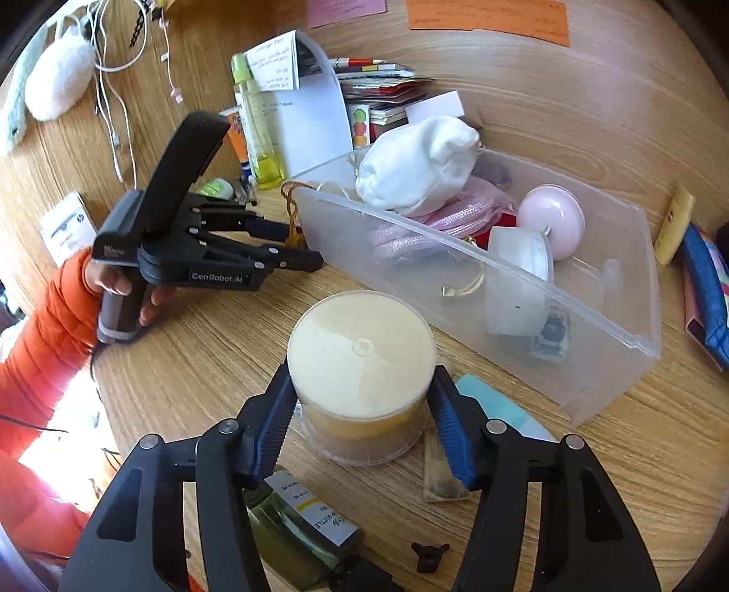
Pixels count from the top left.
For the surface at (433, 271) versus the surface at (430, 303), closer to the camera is the surface at (433, 271).
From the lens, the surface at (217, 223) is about 8.4 in away.
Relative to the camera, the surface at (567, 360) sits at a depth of 4.2 in.
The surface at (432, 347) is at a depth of 3.8 in.
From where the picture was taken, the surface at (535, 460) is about 2.4 in away.
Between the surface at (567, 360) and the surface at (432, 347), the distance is 3.0 in.
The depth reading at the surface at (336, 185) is 9.3 in.
